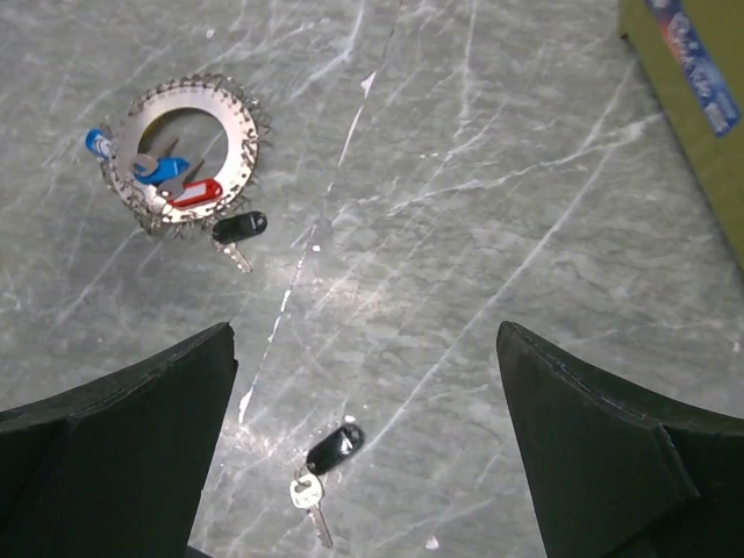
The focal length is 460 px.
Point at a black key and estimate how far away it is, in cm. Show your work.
Pixel: (344, 442)
Edge pixels: (308, 469), (361, 429)
Size in the image = sqrt((361 - 308)^2 + (469 - 429)^2) = 66 px
Actual size ≈ 5.0 cm
Distance from the camera = focal length * actual size / size in the image = 460 * 5.0 / 66 = 34.8 cm
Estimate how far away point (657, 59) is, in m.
0.34
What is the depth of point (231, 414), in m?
0.37
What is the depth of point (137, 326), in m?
0.40
